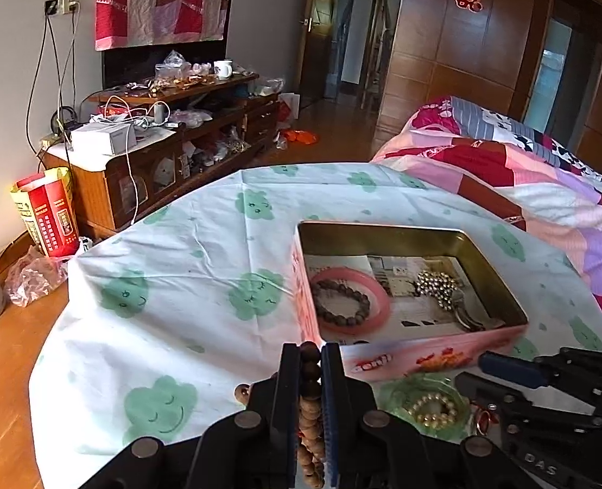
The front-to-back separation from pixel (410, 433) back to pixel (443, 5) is 211 centimetres.
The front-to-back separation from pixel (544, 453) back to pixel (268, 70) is 241 centimetres.
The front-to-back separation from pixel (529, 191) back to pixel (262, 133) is 132 centimetres.
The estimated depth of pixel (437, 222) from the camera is 44 centimetres.
